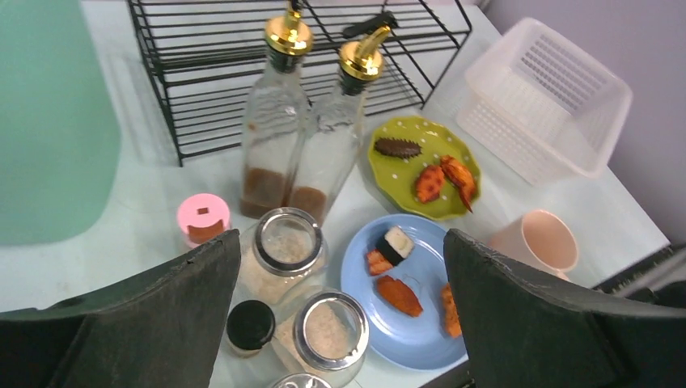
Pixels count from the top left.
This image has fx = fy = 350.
Horizontal side of the green plate at [396, 171] where the fingertips appear: left
Pushing the small black-capped jar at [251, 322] to the green plate at [396, 171] moves it, in depth from the camera, farther
With respect to the small black-capped jar, the fingertips show up on the right side of the frame.
The way the small black-capped jar must go, vertically in the frame, to land at the green plate at [396, 171] is up.
